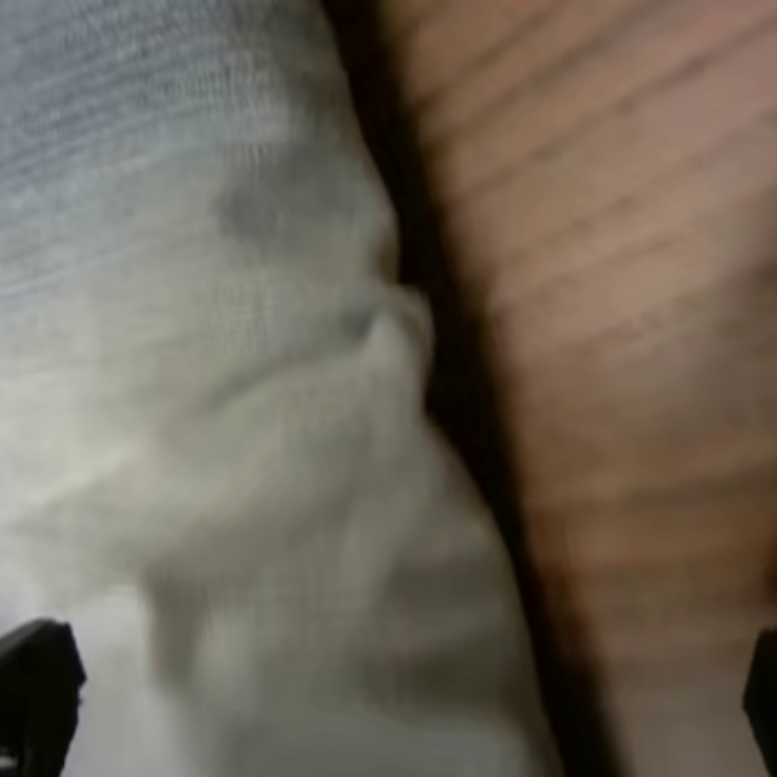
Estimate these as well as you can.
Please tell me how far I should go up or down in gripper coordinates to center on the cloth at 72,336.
The gripper should go 32 mm up.
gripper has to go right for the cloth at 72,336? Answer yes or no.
No.
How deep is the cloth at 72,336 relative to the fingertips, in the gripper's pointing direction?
38 mm along the approach axis.
